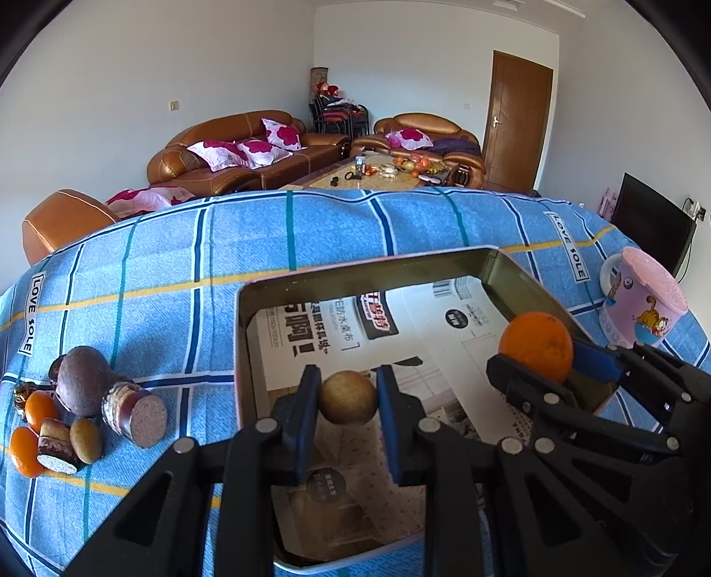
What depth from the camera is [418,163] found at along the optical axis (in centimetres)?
169.4

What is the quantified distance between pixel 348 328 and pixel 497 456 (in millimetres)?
135

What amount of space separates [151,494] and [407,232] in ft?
0.777

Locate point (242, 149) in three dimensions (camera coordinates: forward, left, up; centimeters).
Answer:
(197.1, 93.7, 119.3)

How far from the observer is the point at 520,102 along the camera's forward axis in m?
2.696

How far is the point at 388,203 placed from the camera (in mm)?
243

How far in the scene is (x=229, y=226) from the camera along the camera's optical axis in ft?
0.682

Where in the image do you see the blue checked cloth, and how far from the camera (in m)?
[176,249], 0.194 m

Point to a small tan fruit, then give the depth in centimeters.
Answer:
[348,398], 10.0 centimeters

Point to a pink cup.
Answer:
(639, 307)

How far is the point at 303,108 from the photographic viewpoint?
3341mm

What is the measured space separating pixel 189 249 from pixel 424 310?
196 mm

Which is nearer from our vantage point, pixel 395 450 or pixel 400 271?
pixel 395 450

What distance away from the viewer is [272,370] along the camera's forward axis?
15.8 cm

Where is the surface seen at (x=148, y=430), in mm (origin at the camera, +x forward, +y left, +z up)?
(105, 114, -77)

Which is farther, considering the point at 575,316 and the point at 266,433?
the point at 575,316

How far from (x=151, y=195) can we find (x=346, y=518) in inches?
54.94

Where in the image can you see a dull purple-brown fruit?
(82,386)

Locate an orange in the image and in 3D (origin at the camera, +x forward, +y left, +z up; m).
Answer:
(536, 346), at (0.113, -0.091, -0.027)

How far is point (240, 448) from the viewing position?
2.41 inches

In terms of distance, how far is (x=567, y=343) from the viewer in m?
0.111

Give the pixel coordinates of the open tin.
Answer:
(248, 338)

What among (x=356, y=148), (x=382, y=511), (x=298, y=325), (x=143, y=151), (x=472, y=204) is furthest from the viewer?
(x=356, y=148)
